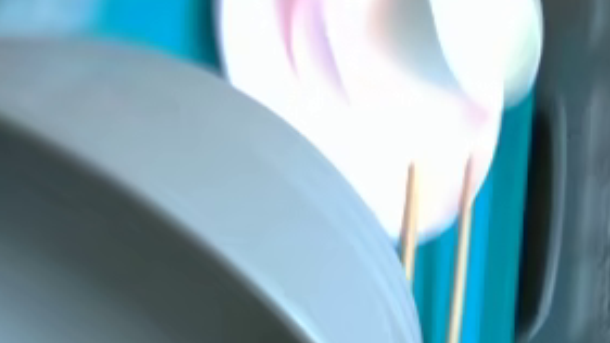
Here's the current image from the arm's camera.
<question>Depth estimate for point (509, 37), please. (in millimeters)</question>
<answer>around 309 millimeters</answer>
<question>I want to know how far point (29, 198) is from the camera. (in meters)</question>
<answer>around 0.124 meters</answer>
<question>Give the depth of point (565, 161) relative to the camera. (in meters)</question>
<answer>around 0.426 meters</answer>
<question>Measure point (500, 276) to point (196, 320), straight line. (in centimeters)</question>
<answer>around 32.1 centimeters</answer>
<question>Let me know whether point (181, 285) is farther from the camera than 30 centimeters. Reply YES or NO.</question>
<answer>NO</answer>
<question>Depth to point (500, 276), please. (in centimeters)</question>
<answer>around 41.8 centimeters</answer>
